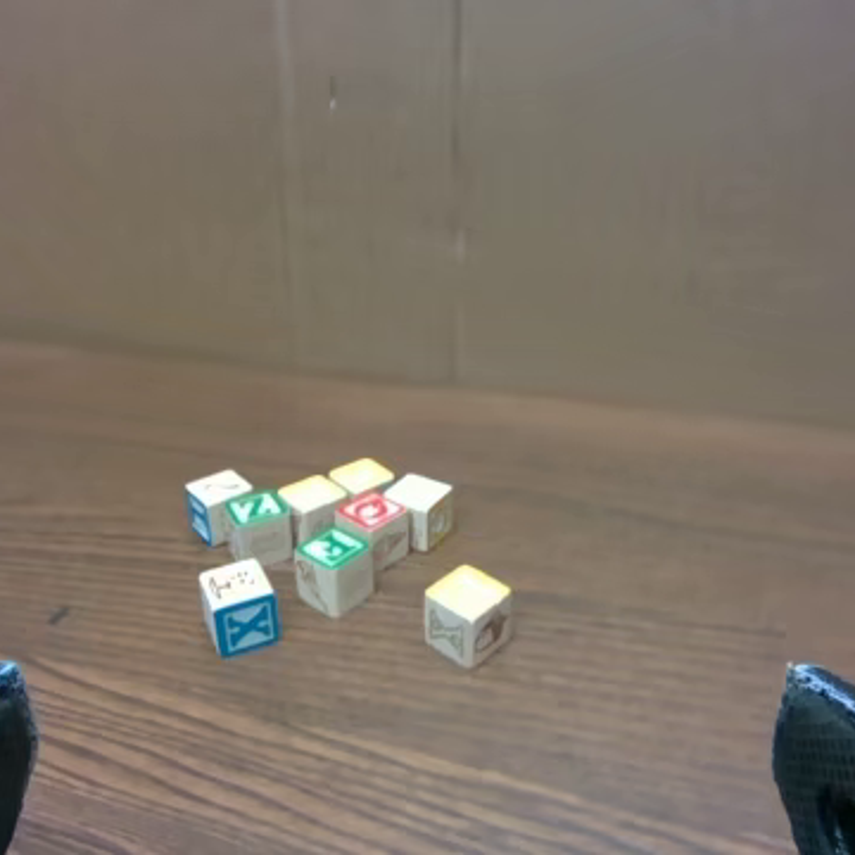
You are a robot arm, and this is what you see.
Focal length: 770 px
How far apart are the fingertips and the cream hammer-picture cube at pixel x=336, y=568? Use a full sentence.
The cream hammer-picture cube at pixel x=336, y=568 lies roughly 286 millimeters from the fingertips.
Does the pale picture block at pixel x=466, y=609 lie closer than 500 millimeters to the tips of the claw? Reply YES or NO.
YES
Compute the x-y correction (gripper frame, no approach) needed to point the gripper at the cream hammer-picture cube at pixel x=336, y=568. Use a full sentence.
The alignment correction needed for the cream hammer-picture cube at pixel x=336, y=568 in the gripper's own frame is 32 millimeters to the left and 149 millimeters down.
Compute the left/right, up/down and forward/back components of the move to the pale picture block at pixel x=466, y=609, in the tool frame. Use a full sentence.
Using the gripper's own axes, the move from the fingertips to the pale picture block at pixel x=466, y=609 is 29 millimeters to the right, 148 millimeters down and 209 millimeters forward.
